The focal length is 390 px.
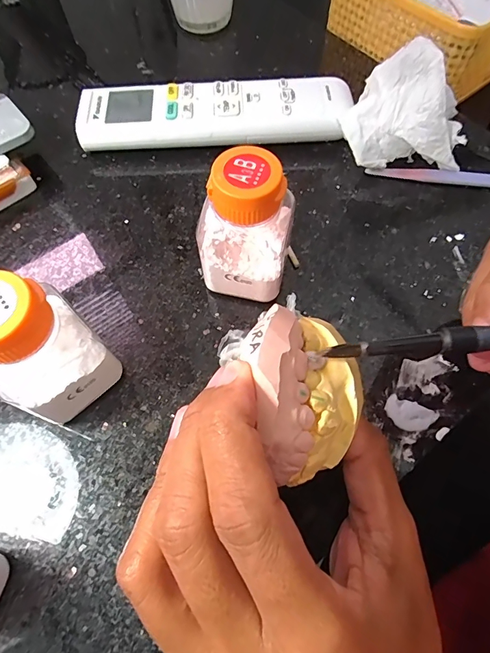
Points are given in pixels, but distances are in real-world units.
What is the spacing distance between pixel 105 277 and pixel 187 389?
82 millimetres

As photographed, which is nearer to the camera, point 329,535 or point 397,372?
point 329,535

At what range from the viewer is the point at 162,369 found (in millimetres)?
195

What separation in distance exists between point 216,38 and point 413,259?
0.831 feet

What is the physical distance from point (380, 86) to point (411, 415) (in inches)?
7.42

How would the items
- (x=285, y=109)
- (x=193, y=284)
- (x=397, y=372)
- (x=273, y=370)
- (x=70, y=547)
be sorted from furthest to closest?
(x=285, y=109) → (x=193, y=284) → (x=397, y=372) → (x=70, y=547) → (x=273, y=370)

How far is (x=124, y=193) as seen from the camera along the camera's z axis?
0.801ft

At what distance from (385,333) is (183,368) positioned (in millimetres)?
106

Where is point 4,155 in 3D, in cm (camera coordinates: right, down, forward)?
(-14.3, -10.2, 23.0)

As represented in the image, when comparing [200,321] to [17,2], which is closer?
[200,321]

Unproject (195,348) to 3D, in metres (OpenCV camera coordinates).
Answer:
(-0.026, 0.012, 0.199)

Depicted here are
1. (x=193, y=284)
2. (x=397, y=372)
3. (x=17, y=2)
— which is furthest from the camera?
(x=17, y=2)

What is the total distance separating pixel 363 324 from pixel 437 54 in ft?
0.50

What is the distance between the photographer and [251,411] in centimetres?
10.4

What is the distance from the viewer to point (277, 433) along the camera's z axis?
11.4 centimetres

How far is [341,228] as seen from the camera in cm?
23.2

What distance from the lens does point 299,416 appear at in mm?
117

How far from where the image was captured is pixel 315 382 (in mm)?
126

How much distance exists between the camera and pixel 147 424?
0.18 meters

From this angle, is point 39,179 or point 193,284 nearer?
point 193,284

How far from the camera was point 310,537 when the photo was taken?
16.5 cm

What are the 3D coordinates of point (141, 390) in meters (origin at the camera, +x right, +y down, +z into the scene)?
(-0.051, 0.031, 0.190)

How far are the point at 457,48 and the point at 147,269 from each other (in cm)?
25.3
